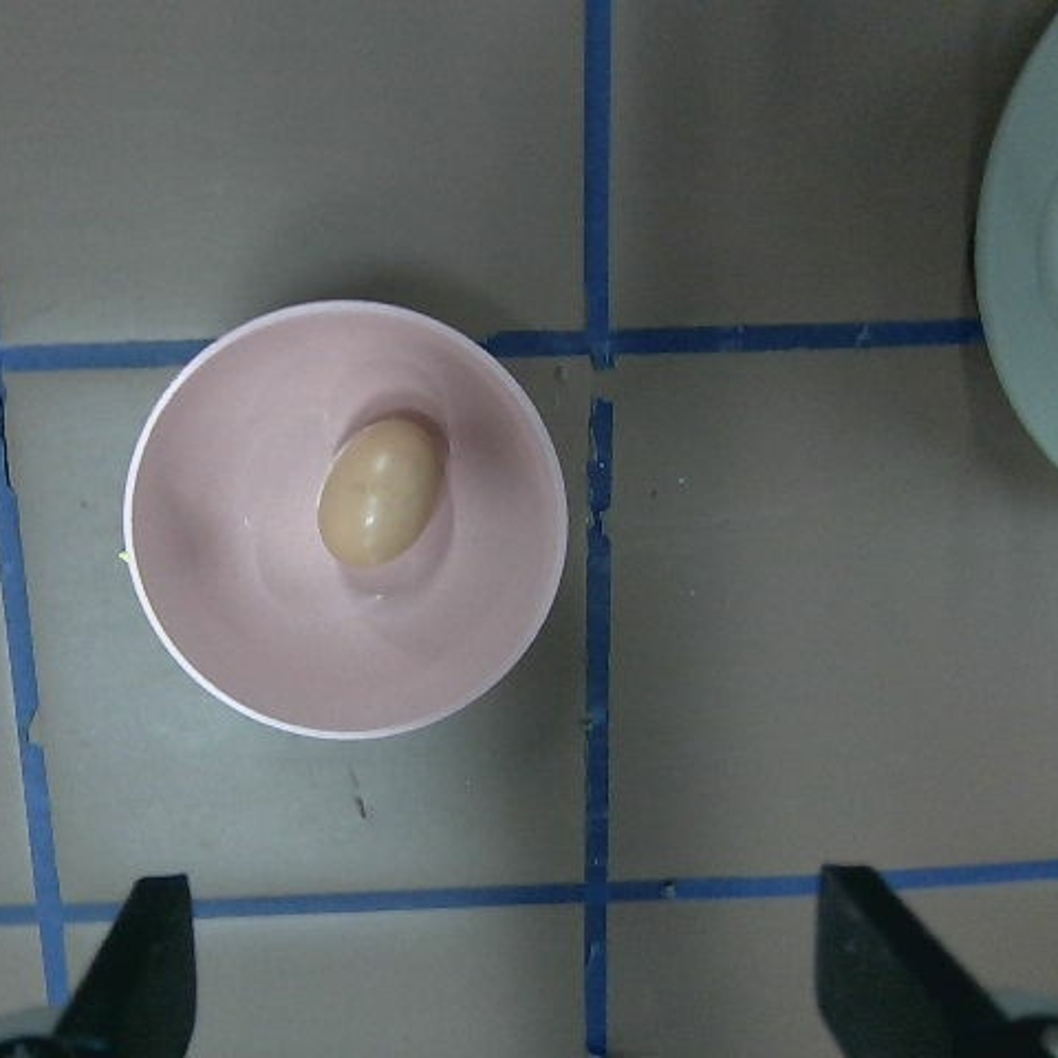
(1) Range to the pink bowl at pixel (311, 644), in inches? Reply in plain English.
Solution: The pink bowl at pixel (311, 644) lies at roughly 15.4 in from the camera.
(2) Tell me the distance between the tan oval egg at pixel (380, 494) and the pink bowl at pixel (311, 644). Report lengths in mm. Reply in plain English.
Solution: Straight-line distance, the tan oval egg at pixel (380, 494) to the pink bowl at pixel (311, 644): 65 mm.
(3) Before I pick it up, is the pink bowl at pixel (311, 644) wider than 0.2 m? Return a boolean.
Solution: false
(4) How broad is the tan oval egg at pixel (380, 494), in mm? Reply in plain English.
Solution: The real width of the tan oval egg at pixel (380, 494) is roughly 42 mm.
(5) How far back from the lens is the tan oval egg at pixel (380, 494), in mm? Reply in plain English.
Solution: Relative to the camera, the tan oval egg at pixel (380, 494) sits at a depth of 375 mm.
